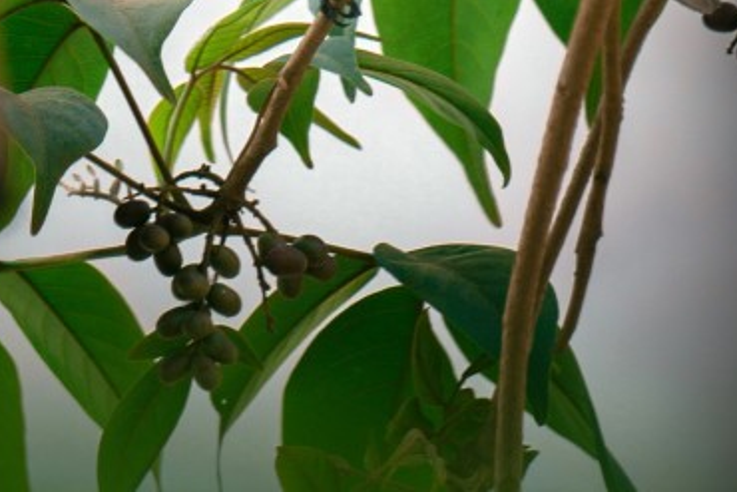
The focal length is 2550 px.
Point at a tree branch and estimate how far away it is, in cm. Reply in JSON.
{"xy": [554, 162], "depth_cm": 71.4}
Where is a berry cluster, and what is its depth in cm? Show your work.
Location: (210, 283)
Edge pixels: (126, 253), (327, 279)
Span in the image = √((327 - 126)² + (279 - 253)²) = 203 px
Physical span ≈ 6.1 cm
Distance = focal length × physical span / span in the image = 2550 × 6.1 / 203 = 76.6 cm
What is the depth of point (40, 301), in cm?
82.8
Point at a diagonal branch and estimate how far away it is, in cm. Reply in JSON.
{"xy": [321, 20], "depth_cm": 75.3}
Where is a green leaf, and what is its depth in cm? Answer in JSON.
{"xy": [455, 30], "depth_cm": 92.3}
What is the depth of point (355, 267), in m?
0.815
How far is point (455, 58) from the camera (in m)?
0.923
